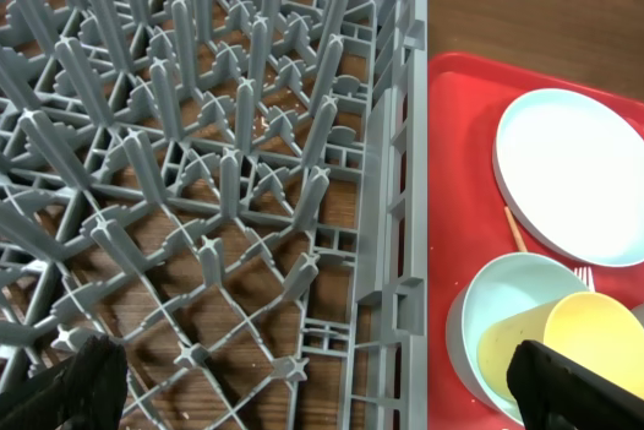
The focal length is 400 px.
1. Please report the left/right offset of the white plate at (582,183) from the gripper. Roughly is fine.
10 inches to the right or so.
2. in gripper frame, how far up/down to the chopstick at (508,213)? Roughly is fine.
In the tool frame, the vertical correction needed to align with the chopstick at (508,213) is 3 inches down.
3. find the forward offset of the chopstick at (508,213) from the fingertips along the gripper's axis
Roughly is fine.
10 inches ahead.
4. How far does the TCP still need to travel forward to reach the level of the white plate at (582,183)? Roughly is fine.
About 11 inches, forward only.
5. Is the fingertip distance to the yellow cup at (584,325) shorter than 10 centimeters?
no
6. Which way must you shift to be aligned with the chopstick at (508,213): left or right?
Pretty sure it's right.
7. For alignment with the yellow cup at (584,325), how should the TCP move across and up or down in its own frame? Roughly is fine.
You'd move 6 inches to the right and 4 inches down.
